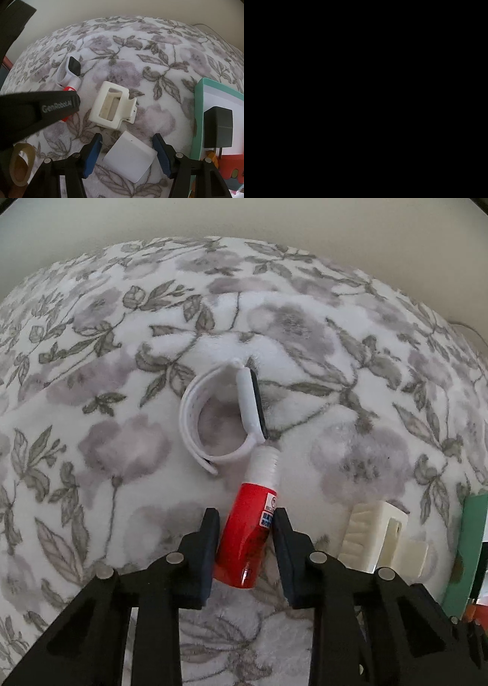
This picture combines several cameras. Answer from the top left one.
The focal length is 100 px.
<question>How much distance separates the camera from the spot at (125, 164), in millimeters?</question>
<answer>It's roughly 92 mm from the lens.</answer>
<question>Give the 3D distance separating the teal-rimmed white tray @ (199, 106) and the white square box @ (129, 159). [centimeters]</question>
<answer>They're about 10.4 cm apart.</answer>
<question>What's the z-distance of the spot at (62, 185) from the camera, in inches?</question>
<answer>Close to 3.9 in.</answer>
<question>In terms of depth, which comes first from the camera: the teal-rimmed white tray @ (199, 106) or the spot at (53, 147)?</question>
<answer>That would be the teal-rimmed white tray @ (199, 106).</answer>
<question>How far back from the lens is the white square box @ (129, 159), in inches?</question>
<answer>3.7 in from the camera.</answer>
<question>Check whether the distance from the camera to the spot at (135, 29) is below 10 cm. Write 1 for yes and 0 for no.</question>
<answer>0</answer>
